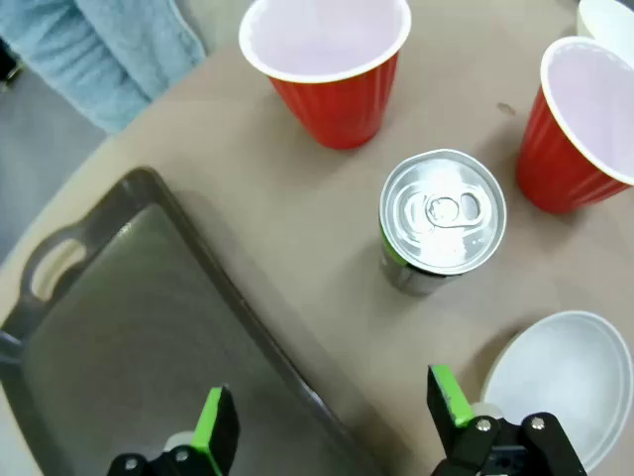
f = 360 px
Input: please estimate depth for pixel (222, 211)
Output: Around 254mm.
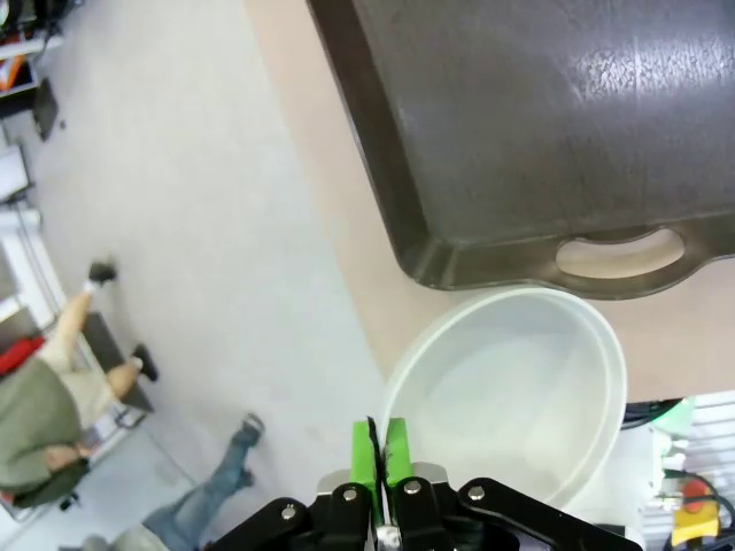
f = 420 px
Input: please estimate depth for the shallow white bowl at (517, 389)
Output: Around 169mm.
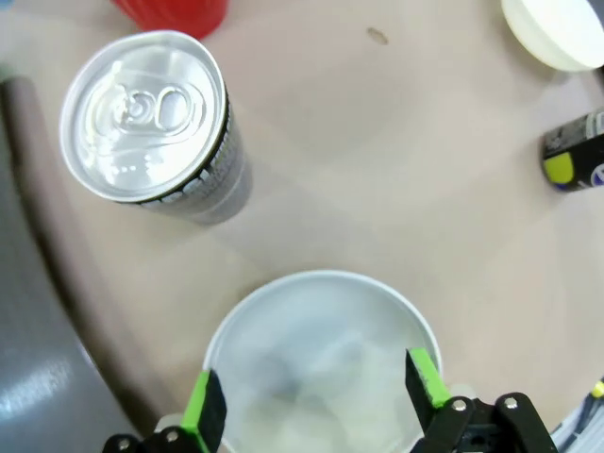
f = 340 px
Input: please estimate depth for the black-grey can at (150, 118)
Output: Around 81mm.
